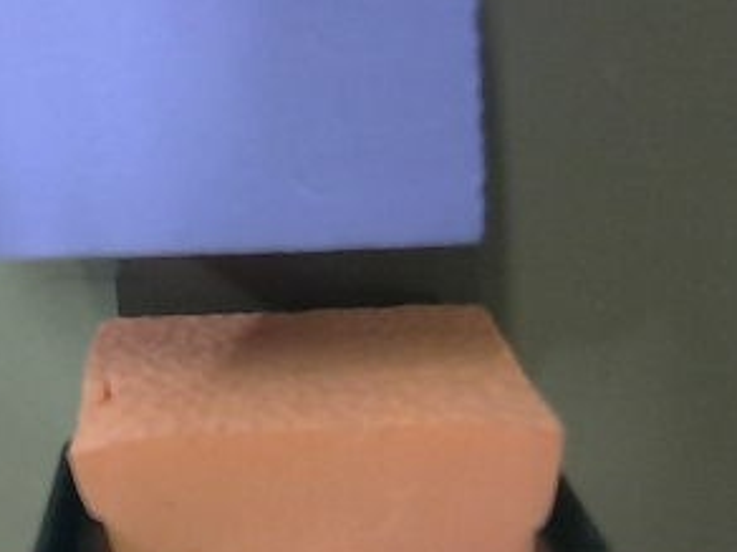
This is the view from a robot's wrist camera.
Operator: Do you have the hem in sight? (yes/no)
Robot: No.
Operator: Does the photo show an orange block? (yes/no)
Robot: Yes.
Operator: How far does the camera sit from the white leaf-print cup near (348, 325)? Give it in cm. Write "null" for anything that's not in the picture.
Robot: null
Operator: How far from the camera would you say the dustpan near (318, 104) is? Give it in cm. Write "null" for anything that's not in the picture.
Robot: null
